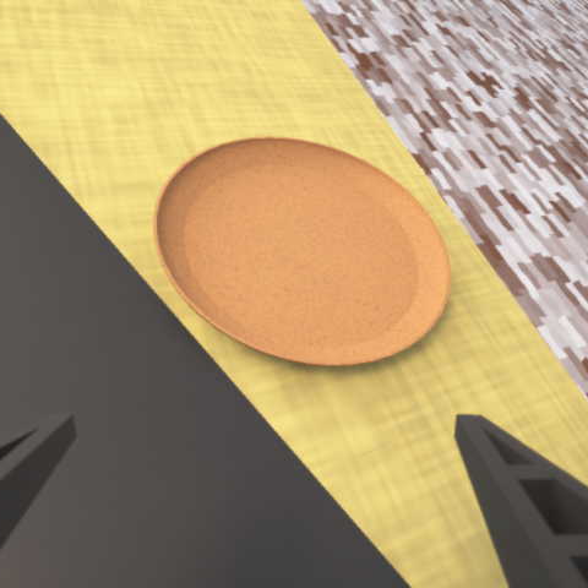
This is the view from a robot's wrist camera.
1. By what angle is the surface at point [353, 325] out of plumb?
~90°
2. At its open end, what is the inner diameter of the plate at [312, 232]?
~151 millimetres
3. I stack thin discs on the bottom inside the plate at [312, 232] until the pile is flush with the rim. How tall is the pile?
~9 millimetres
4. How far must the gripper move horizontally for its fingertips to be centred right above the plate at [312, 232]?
~147 millimetres
